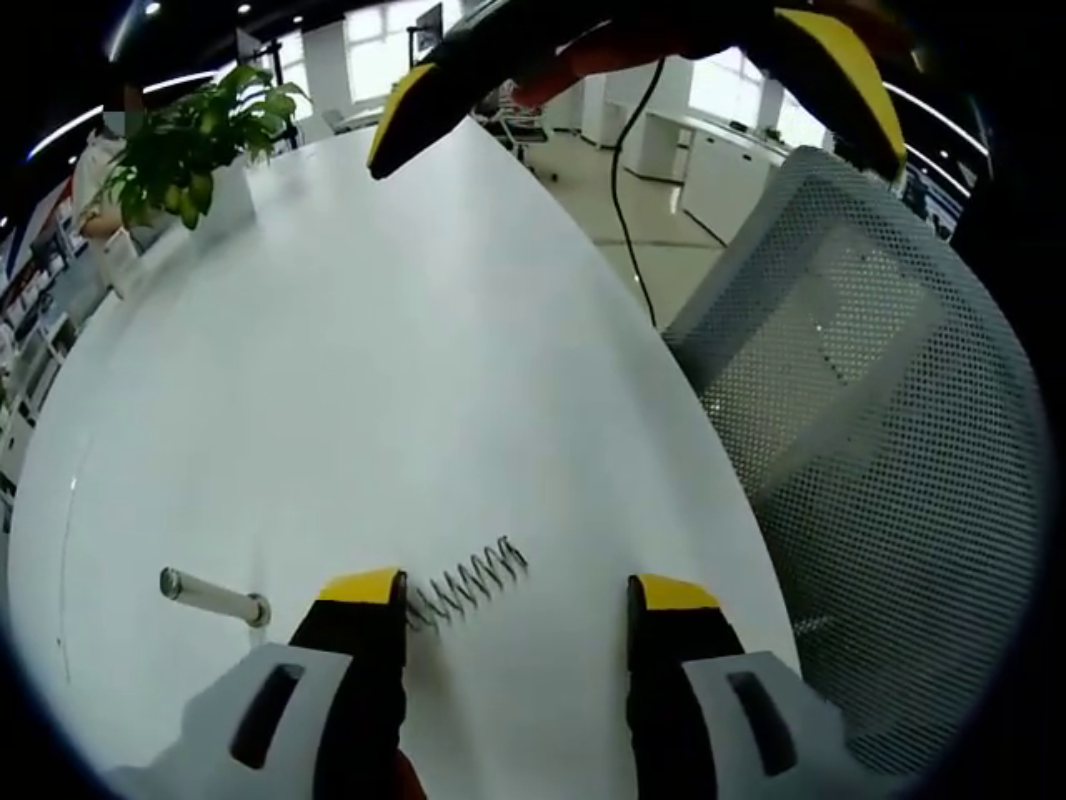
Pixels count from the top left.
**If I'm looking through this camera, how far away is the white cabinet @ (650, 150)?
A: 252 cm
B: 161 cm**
A

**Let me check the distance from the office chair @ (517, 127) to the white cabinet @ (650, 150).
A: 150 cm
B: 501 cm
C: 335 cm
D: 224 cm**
A

